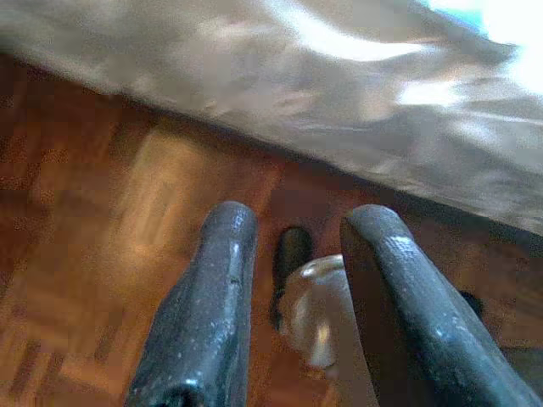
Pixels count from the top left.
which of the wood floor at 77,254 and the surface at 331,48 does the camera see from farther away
wood floor at 77,254

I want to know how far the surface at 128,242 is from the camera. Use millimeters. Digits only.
698

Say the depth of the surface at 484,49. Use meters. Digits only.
0.223

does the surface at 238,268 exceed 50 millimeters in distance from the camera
yes

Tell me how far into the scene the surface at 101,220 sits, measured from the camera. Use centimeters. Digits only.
70.1

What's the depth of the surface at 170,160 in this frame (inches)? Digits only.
27.0

